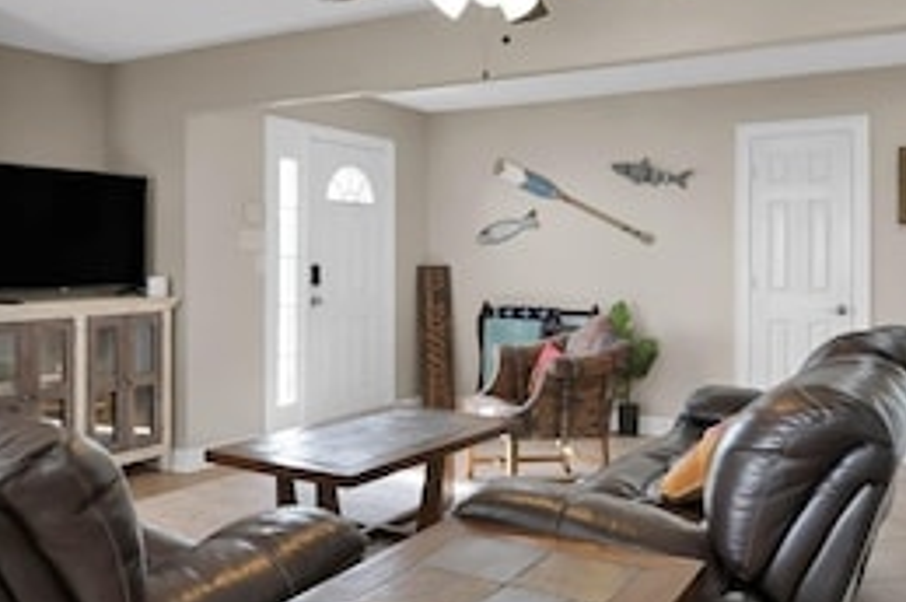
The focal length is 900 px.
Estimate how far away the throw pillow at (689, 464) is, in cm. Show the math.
Opposite edges: (725, 421), (670, 505)
Physical size ~ 27.1 cm
Size in pixels = sqrt((725 - 670)**2 + (505 - 421)**2) = 100 px
Depth = focal length * physical size / size in pixels = 900 * 27.1 / 100 = 243.9 cm
